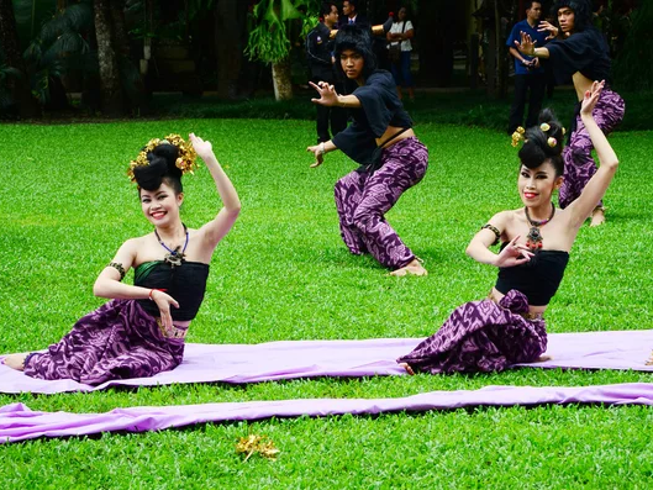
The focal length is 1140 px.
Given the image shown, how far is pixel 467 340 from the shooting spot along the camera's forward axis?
5.19 meters

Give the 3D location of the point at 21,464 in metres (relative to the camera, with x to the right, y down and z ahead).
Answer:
(-1.12, 0.80, 4.18)

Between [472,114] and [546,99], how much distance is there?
243 centimetres

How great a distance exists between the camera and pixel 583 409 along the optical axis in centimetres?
470

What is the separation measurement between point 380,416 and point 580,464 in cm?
89

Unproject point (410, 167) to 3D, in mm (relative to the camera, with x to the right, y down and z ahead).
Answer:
(612, -567, 8302)

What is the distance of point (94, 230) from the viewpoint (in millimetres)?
10026

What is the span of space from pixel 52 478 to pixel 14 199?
8.46m

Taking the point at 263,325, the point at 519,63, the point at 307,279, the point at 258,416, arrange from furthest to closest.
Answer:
1. the point at 519,63
2. the point at 307,279
3. the point at 263,325
4. the point at 258,416

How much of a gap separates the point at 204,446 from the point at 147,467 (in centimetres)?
27

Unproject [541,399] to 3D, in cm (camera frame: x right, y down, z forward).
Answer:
(90, 64, 475)

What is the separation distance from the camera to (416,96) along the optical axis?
2408 centimetres

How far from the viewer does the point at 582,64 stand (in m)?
9.76

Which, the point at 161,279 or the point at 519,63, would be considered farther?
the point at 519,63

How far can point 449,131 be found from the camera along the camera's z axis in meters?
18.6

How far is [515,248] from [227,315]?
2.49 m

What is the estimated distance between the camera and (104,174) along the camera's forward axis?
1417 centimetres

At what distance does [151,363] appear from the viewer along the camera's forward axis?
5.32 m

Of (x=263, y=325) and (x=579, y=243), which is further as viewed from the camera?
(x=579, y=243)

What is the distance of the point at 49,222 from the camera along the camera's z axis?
10.6 metres

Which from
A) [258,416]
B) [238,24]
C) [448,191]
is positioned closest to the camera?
[258,416]

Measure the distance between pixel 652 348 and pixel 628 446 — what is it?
1565 mm

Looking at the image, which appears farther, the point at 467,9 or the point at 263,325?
the point at 467,9
